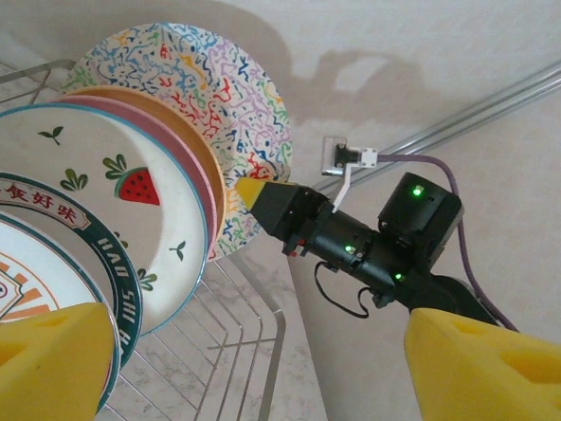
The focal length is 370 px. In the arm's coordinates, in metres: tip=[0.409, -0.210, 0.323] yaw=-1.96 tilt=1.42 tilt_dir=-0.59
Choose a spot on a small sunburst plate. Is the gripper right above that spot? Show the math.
Small sunburst plate: pixel (11, 259)
Spot straight below the gripper: left of the picture
Error right in the picture ≈ -0.025 m, after correcting for the viewing angle (in raw pixels, the point is right of the landing spot)
Error up in the picture ≈ 0.079 m
Picture right, in the arm's axes = (cos(yaw), sin(yaw)) = (cos(-1.96), sin(-1.96)) = (-0.379, -0.925)
Picture up, in the arm's axes = (-sin(yaw), cos(yaw)) = (0.925, -0.379)
Move = error right × picture right + error up × picture up = -0.025 × (-0.379, -0.925) + 0.079 × (0.925, -0.379) = (0.083, -0.007) m
Goal = tip + move = (0.409, -0.210) + (0.083, -0.007) = (0.492, -0.217) m
Length of the move = √(0.083² + (-0.007)²) = 0.083 m
Lined up (within 0.02 m)? 0.083 ≥ 0.02, so no
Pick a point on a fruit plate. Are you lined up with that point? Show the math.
Fruit plate: pixel (98, 173)
Spot straight below the gripper: left of the picture
Error right in the picture ≈ -0.006 m, after correcting for the viewing angle (in raw pixels, the point is right of the landing spot)
Error up in the picture ≈ 0.175 m
Picture right, in the arm's axes = (cos(yaw), sin(yaw)) = (cos(-1.96), sin(-1.96)) = (-0.379, -0.925)
Picture up, in the arm's axes = (-sin(yaw), cos(yaw)) = (0.925, -0.379)
Move = error right × picture right + error up × picture up = -0.006 × (-0.379, -0.925) + 0.175 × (0.925, -0.379) = (0.164, -0.061) m
Goal = tip + move = (0.409, -0.210) + (0.164, -0.061) = (0.573, -0.271) m
Length of the move = √(0.164² + (-0.061)²) = 0.175 m
Lined up (within 0.02 m)? 0.175 ≥ 0.02, so no
